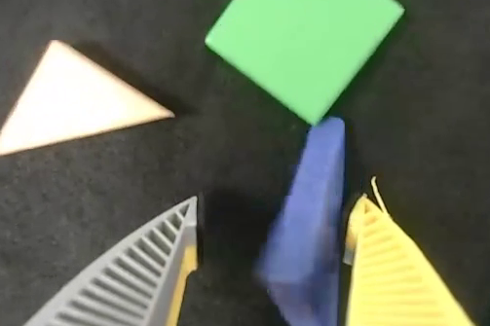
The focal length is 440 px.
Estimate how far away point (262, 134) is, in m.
0.116
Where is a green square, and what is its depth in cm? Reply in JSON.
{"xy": [306, 19], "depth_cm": 10.6}
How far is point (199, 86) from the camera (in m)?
0.116
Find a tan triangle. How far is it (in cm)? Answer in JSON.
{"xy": [72, 99], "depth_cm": 11.3}
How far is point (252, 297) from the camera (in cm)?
12.1
